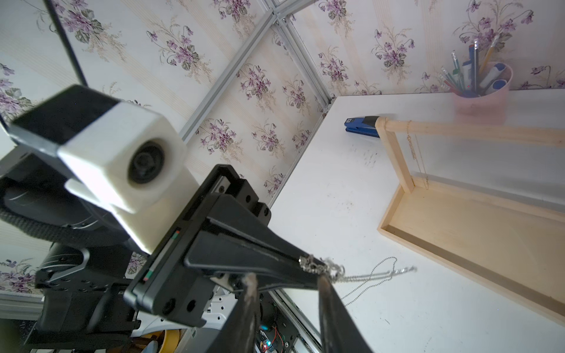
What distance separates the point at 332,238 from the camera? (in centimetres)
Approximately 56.5 cm.
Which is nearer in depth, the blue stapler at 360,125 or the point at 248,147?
Going with the blue stapler at 360,125.
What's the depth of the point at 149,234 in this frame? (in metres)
0.121 m.
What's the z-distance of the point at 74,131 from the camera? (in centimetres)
Looks like 7.4 cm.
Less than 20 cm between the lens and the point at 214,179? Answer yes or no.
Yes
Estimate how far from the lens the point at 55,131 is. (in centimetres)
Roughly 7.4 cm.
